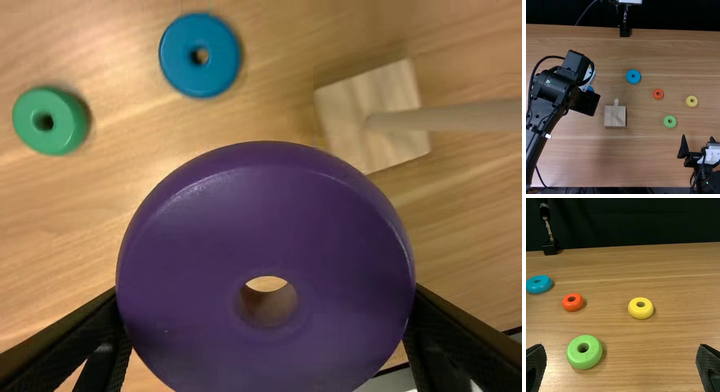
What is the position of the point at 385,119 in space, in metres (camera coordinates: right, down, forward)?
(0.091, -0.056, 0.239)

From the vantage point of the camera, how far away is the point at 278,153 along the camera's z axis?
69 mm

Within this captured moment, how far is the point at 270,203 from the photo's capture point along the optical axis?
0.221ft

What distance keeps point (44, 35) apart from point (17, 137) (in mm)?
93

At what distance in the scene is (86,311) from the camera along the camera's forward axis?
2.82 inches

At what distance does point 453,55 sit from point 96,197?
352 mm

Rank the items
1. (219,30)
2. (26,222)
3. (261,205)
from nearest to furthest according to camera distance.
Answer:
(261,205) → (219,30) → (26,222)

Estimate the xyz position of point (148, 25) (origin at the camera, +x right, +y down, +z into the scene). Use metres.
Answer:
(-0.099, -0.144, 0.269)

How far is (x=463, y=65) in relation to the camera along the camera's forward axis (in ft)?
0.936

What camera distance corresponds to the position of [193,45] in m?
0.257

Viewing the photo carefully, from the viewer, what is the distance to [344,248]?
0.234ft

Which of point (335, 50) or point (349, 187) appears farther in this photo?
point (335, 50)

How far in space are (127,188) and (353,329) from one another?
0.270 m

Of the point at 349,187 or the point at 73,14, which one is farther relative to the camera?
the point at 73,14

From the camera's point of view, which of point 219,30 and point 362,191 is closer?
point 362,191

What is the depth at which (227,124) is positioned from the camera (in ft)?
0.950

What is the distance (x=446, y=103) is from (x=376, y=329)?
0.281m

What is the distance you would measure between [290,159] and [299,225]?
0.047 ft

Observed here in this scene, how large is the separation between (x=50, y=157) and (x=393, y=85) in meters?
0.312

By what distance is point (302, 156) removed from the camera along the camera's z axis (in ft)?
0.228

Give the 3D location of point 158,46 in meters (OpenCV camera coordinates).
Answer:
(-0.091, -0.128, 0.273)

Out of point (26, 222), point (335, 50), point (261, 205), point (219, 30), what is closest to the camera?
point (261, 205)

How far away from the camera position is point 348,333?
7.9 cm
